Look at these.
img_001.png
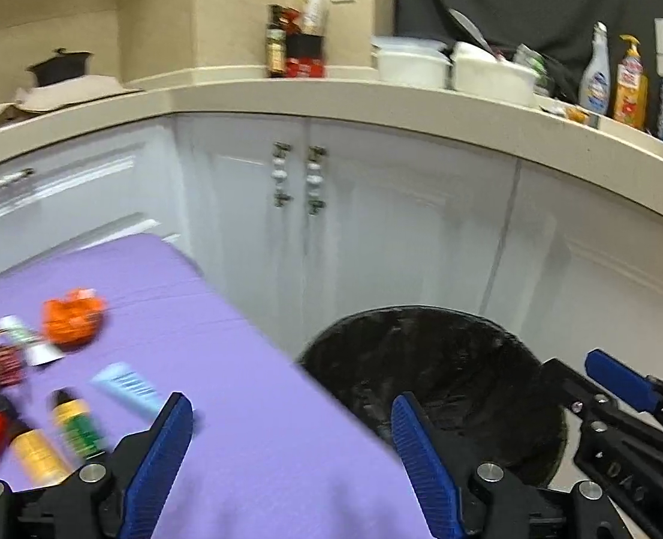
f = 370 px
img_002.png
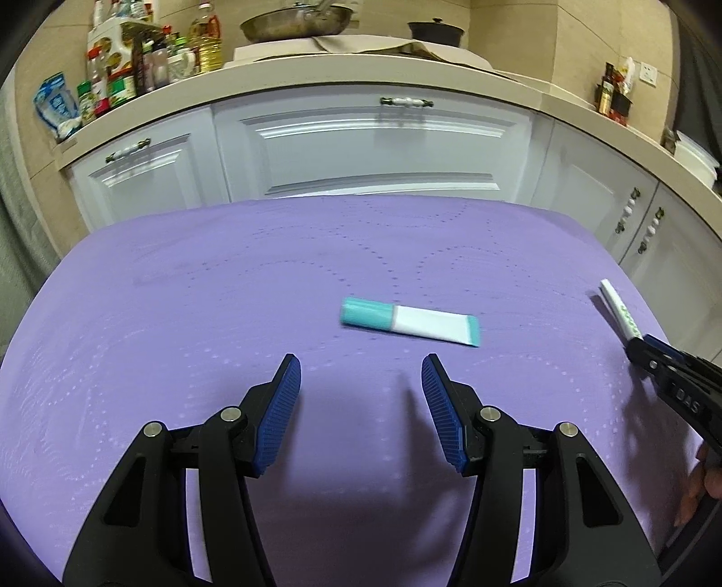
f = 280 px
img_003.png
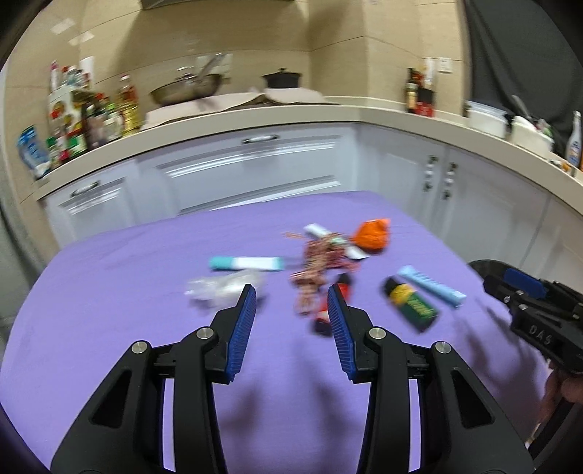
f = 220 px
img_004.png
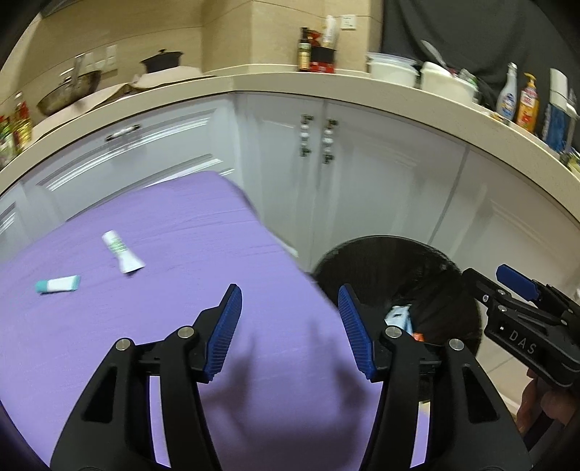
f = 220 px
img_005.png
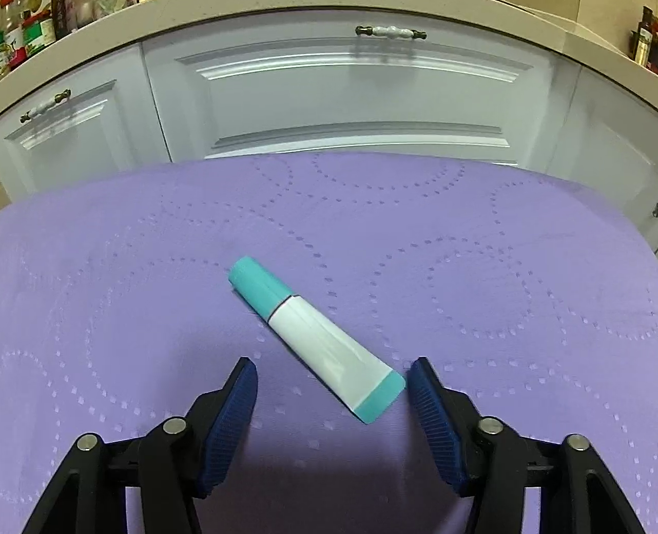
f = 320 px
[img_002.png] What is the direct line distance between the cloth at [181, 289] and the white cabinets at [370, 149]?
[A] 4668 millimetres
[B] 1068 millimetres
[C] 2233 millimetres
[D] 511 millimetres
D
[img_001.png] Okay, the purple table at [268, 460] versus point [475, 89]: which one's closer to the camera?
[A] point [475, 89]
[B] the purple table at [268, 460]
B
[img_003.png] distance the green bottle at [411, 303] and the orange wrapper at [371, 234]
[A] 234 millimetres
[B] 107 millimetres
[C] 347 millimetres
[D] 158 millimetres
B
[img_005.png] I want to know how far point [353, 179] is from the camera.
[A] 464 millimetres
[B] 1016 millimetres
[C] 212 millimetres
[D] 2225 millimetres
C
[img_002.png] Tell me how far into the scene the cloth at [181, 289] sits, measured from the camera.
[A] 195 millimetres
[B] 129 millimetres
A
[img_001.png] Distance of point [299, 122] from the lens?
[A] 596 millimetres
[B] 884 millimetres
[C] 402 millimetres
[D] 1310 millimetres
A
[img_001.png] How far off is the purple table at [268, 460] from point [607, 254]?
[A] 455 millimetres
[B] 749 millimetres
A
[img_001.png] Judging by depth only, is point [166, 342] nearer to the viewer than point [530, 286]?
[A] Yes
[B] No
A
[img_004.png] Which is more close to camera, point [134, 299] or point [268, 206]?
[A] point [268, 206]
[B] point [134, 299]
B
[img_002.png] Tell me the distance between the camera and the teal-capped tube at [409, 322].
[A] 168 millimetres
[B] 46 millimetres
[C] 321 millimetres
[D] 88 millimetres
A
